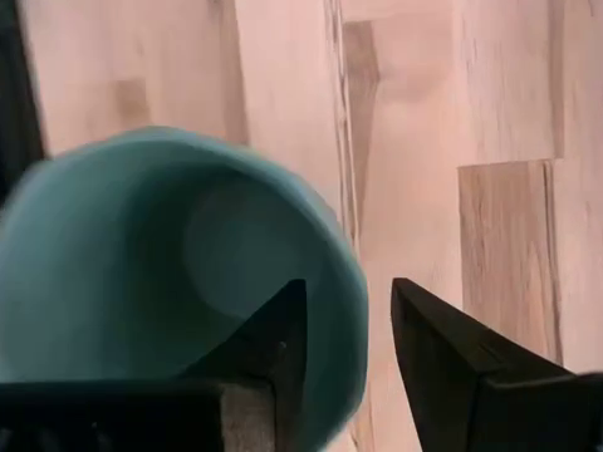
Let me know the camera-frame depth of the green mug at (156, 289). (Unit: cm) Looks like 15.9 centimeters.
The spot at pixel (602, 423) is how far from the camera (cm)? Roughly 3.8 centimeters.
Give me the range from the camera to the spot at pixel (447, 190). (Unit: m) About 0.174 meters from the camera.
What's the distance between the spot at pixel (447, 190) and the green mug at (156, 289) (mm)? I get 126 millimeters.
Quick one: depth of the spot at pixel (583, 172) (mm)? Roughly 166 millimeters.
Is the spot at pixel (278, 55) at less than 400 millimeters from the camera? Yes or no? yes
